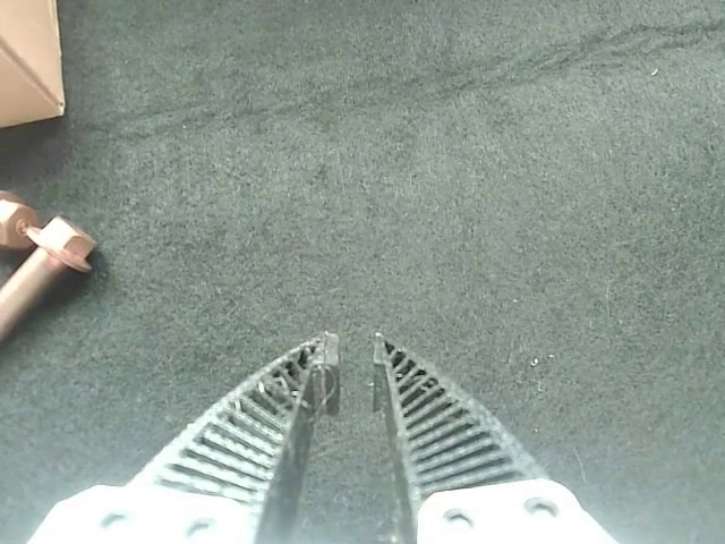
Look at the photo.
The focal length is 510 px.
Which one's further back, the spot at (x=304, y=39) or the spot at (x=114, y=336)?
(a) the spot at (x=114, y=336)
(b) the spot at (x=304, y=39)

b

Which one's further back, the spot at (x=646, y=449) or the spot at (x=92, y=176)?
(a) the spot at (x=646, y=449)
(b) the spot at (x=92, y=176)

b

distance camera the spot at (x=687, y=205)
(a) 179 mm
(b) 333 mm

a

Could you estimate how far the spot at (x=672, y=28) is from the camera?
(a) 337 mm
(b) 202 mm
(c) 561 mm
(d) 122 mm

b

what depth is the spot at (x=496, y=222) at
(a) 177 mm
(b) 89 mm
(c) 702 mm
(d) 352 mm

a

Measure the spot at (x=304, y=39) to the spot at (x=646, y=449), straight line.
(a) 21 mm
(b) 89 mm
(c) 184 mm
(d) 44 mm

c

